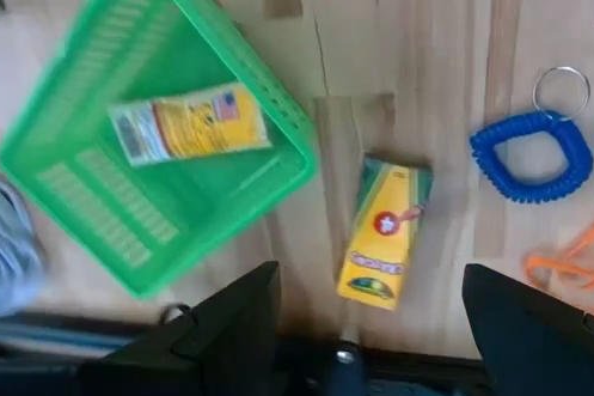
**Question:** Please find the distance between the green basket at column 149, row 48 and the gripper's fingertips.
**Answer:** From the end effector fingertips to the green basket at column 149, row 48 it is 183 mm.

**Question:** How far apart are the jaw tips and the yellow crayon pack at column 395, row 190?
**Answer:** The yellow crayon pack at column 395, row 190 is located 108 mm from the end effector's fingertips.

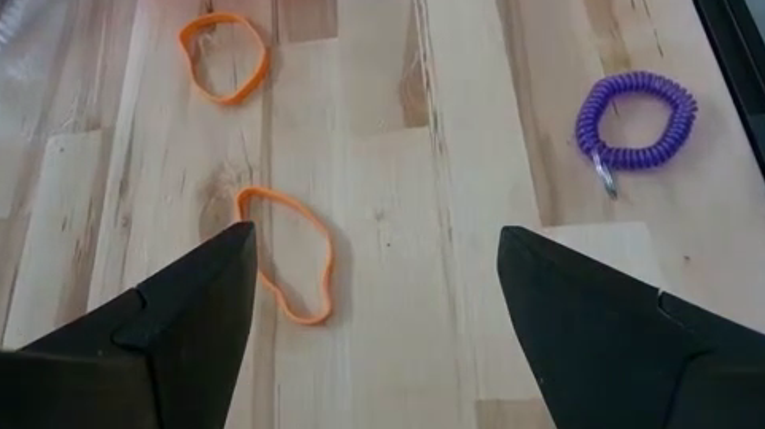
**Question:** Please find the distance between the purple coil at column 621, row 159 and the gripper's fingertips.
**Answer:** From the end effector fingertips to the purple coil at column 621, row 159 it is 171 mm.

